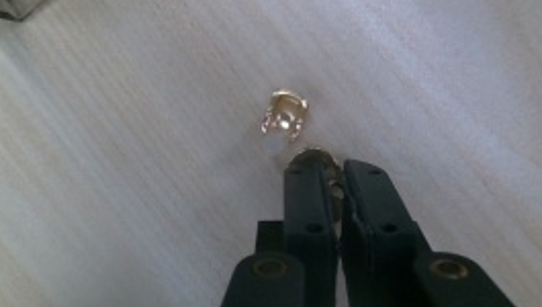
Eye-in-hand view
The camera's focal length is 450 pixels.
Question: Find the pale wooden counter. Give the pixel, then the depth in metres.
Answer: column 514, row 56, 0.11 m

